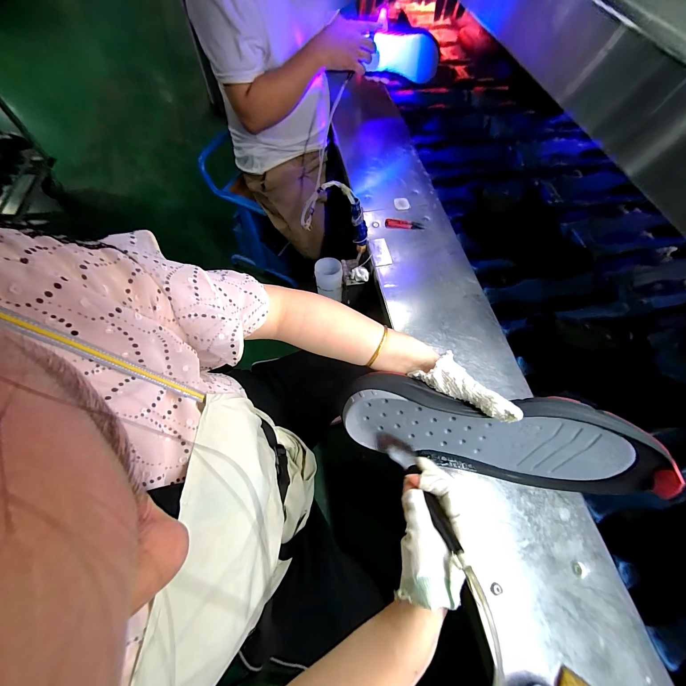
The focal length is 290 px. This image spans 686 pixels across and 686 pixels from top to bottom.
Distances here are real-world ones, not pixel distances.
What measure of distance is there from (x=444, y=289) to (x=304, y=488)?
20.28 inches

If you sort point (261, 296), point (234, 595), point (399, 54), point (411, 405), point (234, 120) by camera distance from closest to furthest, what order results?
point (234, 595), point (261, 296), point (411, 405), point (399, 54), point (234, 120)

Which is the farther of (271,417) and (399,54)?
(399,54)

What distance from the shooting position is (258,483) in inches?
11.19

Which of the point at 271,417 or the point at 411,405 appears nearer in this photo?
the point at 411,405

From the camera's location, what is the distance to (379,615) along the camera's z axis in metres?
0.273

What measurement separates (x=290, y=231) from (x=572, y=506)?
104.1 centimetres

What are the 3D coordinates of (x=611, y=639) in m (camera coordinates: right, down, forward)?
(0.383, 0.423, 0.410)

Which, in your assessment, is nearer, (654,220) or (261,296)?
(261,296)

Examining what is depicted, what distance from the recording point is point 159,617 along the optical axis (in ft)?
0.603

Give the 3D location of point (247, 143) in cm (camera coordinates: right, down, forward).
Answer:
(-31.0, -65.0, 93.5)

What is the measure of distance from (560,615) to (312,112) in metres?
1.288

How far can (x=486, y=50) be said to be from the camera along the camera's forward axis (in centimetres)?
127.7

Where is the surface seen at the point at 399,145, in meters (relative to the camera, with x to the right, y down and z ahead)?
(0.185, -0.644, 0.940)

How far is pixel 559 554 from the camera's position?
1.491 feet

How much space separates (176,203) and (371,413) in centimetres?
202.7

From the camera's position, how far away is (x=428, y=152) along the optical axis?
0.987 meters

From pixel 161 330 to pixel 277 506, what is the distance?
261mm

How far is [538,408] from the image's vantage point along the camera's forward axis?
324mm

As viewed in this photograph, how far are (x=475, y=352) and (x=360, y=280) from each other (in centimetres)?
32.7

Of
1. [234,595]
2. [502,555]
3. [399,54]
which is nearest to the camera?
[234,595]

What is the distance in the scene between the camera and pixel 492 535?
465mm

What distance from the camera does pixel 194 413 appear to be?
0.248 m
